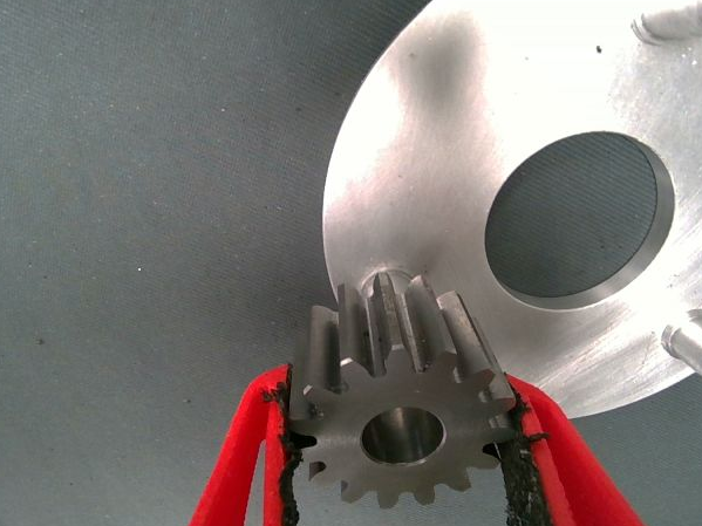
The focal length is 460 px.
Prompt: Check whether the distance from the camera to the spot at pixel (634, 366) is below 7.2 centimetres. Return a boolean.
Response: false

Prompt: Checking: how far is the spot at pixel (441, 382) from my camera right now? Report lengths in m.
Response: 0.075

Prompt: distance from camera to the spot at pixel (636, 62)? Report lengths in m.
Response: 0.103

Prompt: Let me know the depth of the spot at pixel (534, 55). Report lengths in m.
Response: 0.100

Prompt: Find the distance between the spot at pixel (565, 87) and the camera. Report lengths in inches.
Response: 4.1

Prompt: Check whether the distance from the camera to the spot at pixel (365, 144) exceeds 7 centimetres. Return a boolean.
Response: true

